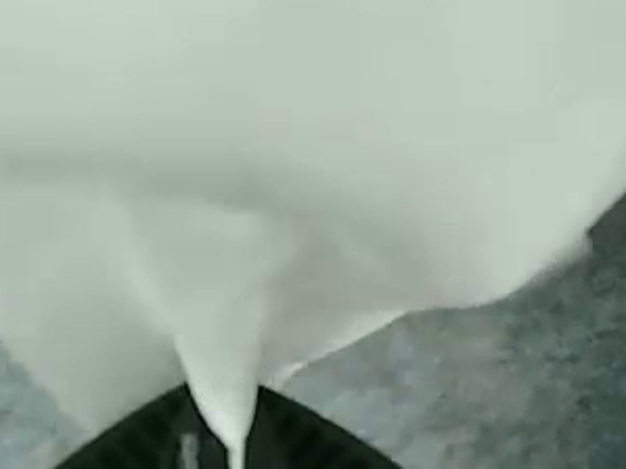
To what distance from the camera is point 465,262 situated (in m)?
0.139

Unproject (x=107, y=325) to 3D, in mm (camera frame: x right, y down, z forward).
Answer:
(-30, 13, 137)

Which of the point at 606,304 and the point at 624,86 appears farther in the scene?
the point at 606,304

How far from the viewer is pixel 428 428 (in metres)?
0.167

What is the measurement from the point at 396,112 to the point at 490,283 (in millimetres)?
31

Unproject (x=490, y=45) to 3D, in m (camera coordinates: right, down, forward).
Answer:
(0.024, -0.025, 0.126)

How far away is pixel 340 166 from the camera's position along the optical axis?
0.429 feet

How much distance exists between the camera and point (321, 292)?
0.453 feet

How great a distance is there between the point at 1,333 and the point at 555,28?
92 millimetres

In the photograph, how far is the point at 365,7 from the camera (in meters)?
0.123

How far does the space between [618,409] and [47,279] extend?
0.102 meters

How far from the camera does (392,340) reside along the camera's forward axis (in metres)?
0.158

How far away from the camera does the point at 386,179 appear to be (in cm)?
13.2

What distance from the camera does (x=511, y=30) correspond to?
126 mm

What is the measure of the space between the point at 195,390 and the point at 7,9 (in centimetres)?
5.5

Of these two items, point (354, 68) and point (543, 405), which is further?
point (543, 405)

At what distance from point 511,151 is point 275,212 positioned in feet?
0.112

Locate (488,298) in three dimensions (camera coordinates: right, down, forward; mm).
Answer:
(27, 10, 144)

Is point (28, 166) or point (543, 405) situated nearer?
point (28, 166)

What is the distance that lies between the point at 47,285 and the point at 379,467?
0.057 meters

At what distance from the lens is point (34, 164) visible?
0.128 metres
